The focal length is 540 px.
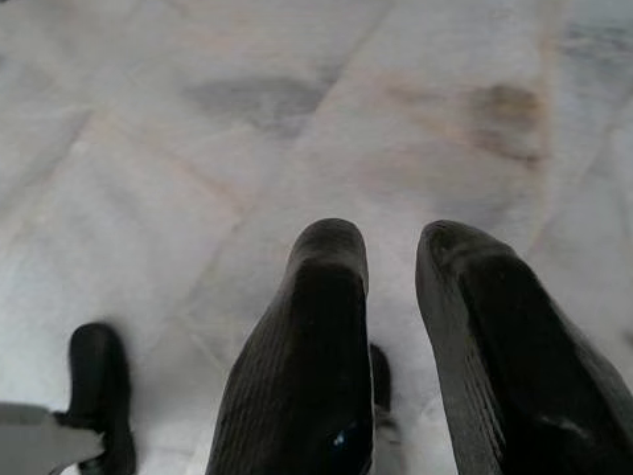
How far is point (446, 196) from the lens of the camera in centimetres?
66.6

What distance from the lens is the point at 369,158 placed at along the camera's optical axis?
2.226 ft

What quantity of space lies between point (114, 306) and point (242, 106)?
1.022 ft

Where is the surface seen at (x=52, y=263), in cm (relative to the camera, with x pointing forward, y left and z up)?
(71.9, 35.5, -3.5)

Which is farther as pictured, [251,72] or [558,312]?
[251,72]

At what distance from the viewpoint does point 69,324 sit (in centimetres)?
70.5

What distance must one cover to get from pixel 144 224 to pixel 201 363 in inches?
7.68

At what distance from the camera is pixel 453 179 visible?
66.7cm

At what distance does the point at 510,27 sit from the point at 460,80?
3.95 inches

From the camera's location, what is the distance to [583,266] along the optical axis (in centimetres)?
64.4

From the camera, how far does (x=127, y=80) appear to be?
0.752 metres

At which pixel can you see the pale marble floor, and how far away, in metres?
[290,90], 0.707 metres

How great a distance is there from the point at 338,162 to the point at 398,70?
146 mm

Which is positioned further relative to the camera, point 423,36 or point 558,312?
point 423,36

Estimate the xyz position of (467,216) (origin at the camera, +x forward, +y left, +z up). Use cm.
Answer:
(66.2, -18.7, 2.7)

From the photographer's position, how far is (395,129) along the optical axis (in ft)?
2.232

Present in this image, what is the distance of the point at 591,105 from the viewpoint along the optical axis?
26.04 inches
